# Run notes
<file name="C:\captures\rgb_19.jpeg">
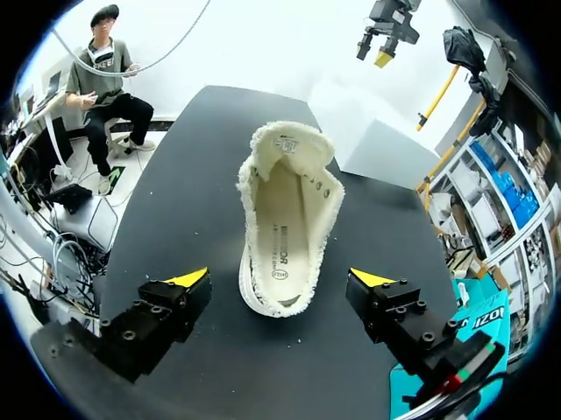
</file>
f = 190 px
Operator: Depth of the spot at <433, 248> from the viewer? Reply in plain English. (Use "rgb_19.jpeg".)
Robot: That's 13.1 inches.
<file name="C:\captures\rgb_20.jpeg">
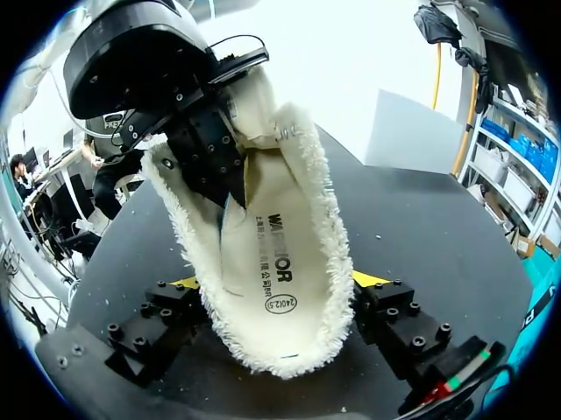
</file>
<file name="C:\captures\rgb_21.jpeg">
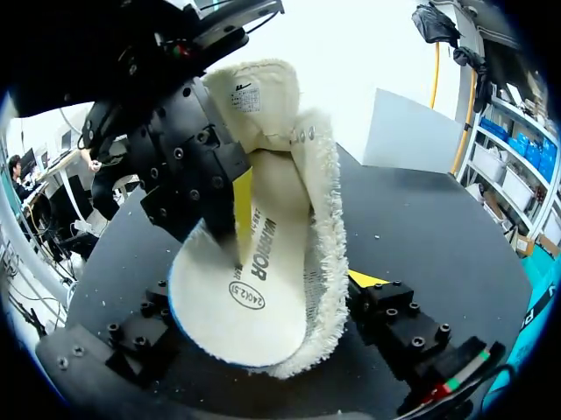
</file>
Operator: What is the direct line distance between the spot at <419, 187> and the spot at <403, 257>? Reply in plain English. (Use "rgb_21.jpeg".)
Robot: 7.2 inches
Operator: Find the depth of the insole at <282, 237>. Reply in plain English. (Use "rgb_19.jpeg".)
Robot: 8.8 inches from the camera.
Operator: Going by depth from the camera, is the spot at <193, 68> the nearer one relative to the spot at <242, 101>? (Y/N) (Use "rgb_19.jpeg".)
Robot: N
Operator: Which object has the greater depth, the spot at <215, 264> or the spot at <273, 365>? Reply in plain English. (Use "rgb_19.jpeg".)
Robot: The spot at <215, 264>, it's more distant.
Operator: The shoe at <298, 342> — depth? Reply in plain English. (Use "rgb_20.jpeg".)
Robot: It's about 2.8 inches away.
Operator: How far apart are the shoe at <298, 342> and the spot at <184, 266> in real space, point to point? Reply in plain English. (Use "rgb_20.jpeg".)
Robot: Close to 4.2 inches.
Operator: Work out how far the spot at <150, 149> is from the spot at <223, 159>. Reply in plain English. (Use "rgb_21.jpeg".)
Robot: ~1.5 inches
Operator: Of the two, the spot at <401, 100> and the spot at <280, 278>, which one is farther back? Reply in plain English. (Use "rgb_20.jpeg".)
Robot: The spot at <401, 100> lies farther out.
